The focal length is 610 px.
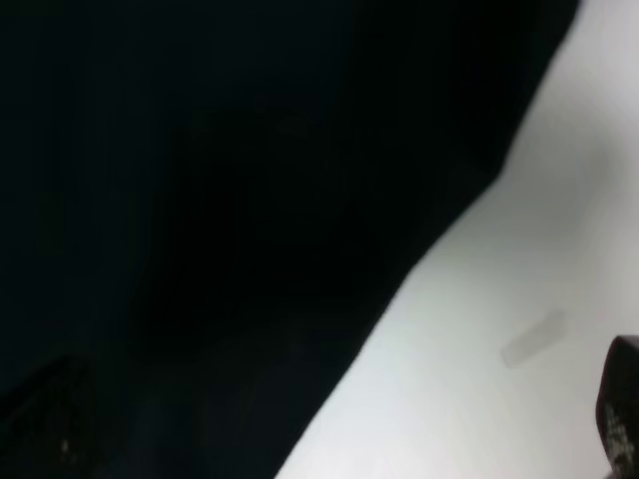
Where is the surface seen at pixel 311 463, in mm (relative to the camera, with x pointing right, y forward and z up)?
(-3, 214, -80)

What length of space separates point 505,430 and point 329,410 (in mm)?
73

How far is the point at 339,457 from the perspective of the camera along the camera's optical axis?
217 mm

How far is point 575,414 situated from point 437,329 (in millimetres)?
72

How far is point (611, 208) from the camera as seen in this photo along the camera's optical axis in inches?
8.89

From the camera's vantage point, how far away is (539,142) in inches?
8.33

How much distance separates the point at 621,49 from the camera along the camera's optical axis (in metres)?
0.21

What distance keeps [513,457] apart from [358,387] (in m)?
0.07

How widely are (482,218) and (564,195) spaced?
0.03m

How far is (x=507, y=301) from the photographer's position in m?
0.22

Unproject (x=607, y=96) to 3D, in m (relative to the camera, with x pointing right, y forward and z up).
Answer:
(0.101, 0.214, 0.049)

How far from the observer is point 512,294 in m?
0.22

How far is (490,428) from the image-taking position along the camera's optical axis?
0.23 meters

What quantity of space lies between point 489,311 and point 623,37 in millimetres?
106

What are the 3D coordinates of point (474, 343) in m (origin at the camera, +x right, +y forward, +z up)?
(0.057, 0.222, -0.039)

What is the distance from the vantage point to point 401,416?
22.1 centimetres

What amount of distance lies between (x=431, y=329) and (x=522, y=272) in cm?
4.0

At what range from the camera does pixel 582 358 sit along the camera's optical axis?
236 millimetres
